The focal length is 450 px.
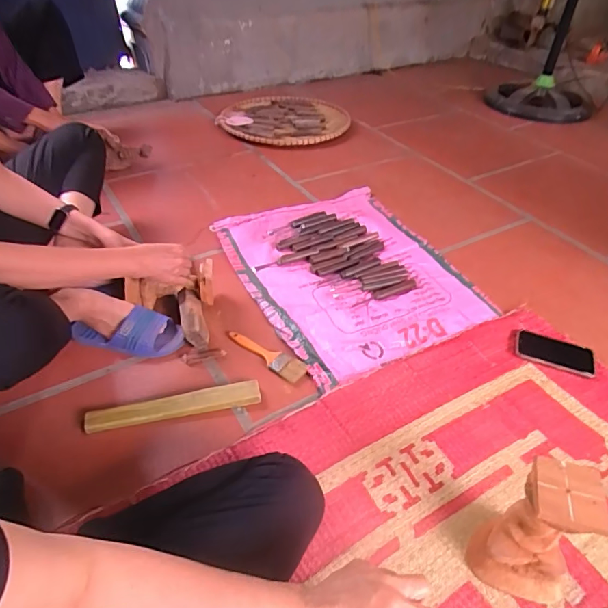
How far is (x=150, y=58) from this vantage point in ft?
5.514

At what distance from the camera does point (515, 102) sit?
184.4cm

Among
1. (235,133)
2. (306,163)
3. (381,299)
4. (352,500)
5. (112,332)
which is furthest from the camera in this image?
(235,133)

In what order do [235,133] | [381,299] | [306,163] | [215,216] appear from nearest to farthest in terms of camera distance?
[381,299] → [215,216] → [306,163] → [235,133]

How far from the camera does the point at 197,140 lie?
1.520 meters

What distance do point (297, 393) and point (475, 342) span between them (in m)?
0.378

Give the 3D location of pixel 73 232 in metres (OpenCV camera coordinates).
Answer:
(-0.442, -0.137, 0.882)

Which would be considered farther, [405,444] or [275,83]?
[275,83]

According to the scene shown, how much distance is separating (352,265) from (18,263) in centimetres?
67.1

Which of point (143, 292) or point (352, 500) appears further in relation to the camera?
point (143, 292)

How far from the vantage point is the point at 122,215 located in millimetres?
1193

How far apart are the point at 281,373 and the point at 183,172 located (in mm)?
814

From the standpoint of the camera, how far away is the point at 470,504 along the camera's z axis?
0.654 metres

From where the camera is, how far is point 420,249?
1134 millimetres

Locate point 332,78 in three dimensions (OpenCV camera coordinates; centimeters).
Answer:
(14.0, -106.3, 212.4)

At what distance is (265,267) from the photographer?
105.4cm

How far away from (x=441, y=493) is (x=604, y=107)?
6.443 ft

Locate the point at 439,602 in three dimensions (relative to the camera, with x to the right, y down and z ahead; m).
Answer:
(0.176, 0.388, 0.561)

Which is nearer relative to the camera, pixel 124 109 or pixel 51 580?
pixel 51 580

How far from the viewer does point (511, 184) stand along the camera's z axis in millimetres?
1424

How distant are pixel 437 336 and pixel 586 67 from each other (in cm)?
198.7

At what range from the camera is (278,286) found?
101.0 centimetres

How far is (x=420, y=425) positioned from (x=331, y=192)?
88.5 cm
